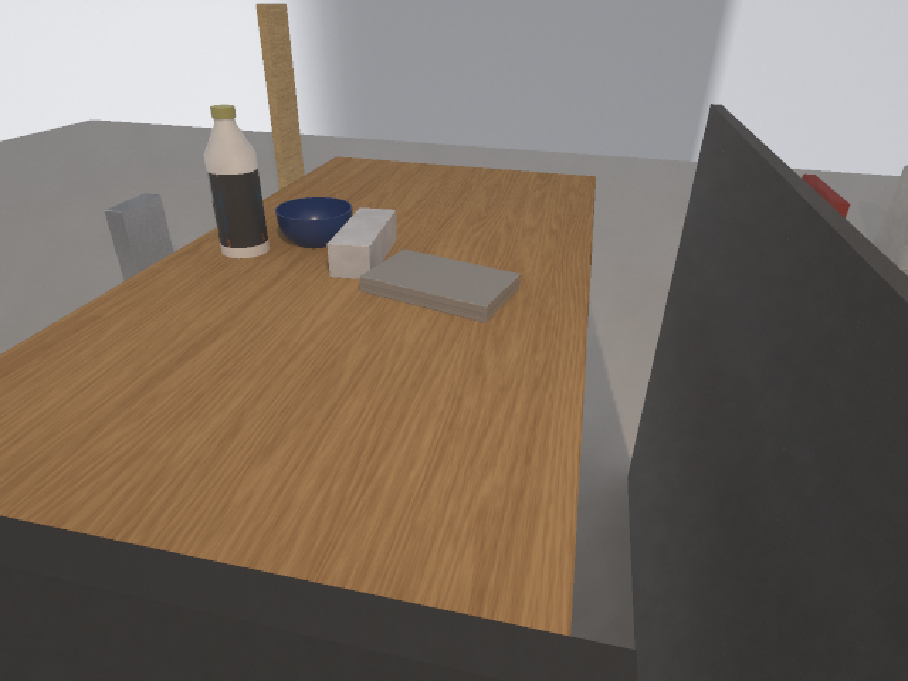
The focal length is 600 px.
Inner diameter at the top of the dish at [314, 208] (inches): 4
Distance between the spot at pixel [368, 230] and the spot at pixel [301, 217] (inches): 7
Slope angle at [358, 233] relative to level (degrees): 0
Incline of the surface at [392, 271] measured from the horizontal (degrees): 0
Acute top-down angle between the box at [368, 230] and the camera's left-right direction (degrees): 82
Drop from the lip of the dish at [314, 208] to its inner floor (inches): 2
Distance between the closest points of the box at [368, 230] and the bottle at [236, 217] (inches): 5
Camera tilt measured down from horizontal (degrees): 30
